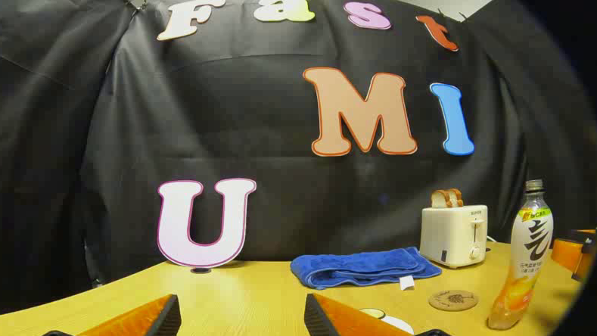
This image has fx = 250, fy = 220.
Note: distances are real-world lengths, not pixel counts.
Going straight from the point at (278,308) to the point at (366,306) covers one hundred fifty-one millimetres.
From the lens, the point at (102,236) is about five hundred twenty-nine millimetres away.
From the viewpoint of this photo, the point at (366,306) is three hundred thirty-four millimetres away.
From where the picture was taken, the point at (280,56) is about seven hundred fifty-seven millimetres away.
The distance between the lens and the point at (352,151) is seven hundred thirty-four millimetres.
The point at (278,308) has a depth from the camera of three hundred thirty-six millimetres.
